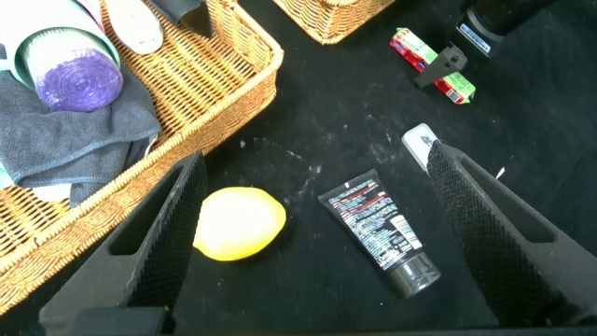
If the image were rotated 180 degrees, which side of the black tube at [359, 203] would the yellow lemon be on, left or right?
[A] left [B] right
[B] right
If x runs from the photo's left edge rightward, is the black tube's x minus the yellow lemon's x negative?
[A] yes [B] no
[B] no
